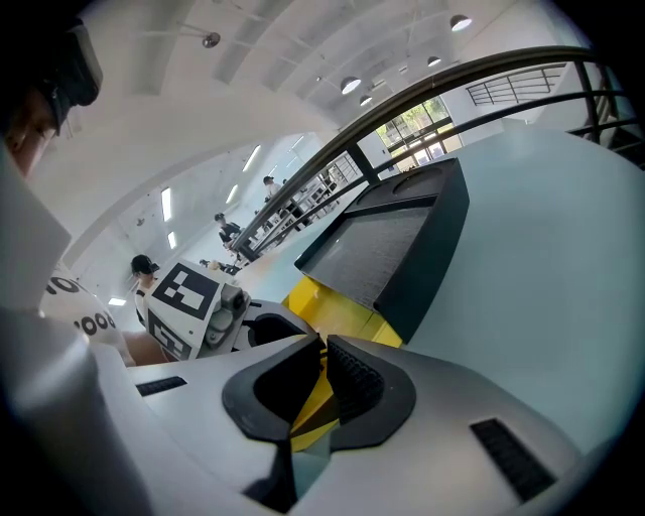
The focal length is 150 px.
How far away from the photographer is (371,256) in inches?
6.50

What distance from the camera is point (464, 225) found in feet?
0.559

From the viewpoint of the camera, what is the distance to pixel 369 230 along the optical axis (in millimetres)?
209

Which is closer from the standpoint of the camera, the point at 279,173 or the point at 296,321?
the point at 296,321

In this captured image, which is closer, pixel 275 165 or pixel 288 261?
pixel 288 261

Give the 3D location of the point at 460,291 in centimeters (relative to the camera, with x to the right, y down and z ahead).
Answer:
(14.2, 3.4, 12.5)

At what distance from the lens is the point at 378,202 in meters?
0.225

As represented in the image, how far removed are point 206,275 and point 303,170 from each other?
2.465 ft

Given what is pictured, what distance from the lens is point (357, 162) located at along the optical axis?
0.633 meters

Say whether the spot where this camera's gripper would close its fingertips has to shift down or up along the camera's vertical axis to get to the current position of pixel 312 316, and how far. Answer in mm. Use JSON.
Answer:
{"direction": "down", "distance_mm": 45}

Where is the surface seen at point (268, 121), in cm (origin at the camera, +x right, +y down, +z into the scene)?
(-108.5, -271.8, 230.4)

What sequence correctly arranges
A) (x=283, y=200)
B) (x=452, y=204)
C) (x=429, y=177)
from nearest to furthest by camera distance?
(x=452, y=204), (x=429, y=177), (x=283, y=200)

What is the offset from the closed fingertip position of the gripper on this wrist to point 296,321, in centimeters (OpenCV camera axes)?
(-2.8, 2.9, 8.1)

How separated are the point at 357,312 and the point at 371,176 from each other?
0.683 m

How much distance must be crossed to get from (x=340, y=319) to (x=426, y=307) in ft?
0.370

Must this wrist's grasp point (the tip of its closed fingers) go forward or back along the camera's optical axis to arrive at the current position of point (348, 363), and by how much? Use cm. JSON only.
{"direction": "back", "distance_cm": 3.1}

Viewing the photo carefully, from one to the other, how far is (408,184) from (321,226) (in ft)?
1.543

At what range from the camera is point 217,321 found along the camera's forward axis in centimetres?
12.7

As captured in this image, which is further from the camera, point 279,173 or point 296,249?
point 279,173

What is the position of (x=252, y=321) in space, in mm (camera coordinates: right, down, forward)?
(-83, 74, 161)

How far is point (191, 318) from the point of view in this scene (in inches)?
3.90

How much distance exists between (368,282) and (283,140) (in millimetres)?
5504

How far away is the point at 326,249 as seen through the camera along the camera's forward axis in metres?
0.264

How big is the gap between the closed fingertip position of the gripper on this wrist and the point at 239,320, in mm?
100

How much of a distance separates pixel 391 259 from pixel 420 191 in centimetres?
10.2

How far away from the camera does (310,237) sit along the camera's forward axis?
0.630m

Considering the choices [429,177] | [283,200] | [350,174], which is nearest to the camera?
[429,177]
